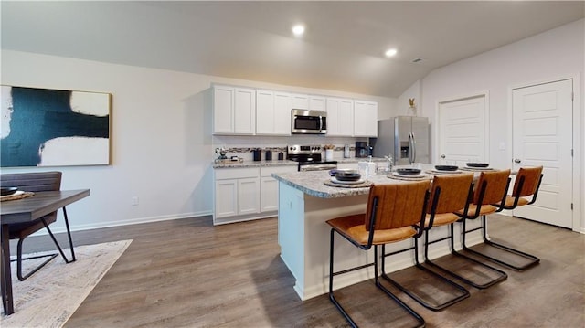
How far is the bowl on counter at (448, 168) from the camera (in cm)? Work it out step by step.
Edges: (434, 168), (458, 168)
Real span: about 25.0 cm
Apparent span = 458 - 434 = 24 px
Focal length: about 240 px
Distance = focal length * real span / apparent span = 240 * 25.0 / 24 = 250.0 cm
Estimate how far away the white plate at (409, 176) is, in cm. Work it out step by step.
Edges: (391, 175), (428, 176)
Real span: about 33.4 cm
Apparent span = sqrt((428 - 391)^2 + (176 - 175)^2) = 37 px
Distance = focal length * real span / apparent span = 240 * 33.4 / 37 = 216.6 cm
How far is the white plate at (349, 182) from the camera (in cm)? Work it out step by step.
Edges: (329, 180), (365, 181)
Real span: about 26.7 cm
Apparent span = sqrt((365 - 329)^2 + (181 - 180)^2) = 36 px
Distance = focal length * real span / apparent span = 240 * 26.7 / 36 = 178.0 cm
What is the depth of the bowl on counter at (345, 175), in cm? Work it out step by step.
Edges: (330, 174), (361, 175)
Real span: about 23.2 cm
Apparent span = sqrt((361 - 330)^2 + (175 - 174)^2) = 31 px
Distance = focal length * real span / apparent span = 240 * 23.2 / 31 = 179.6 cm
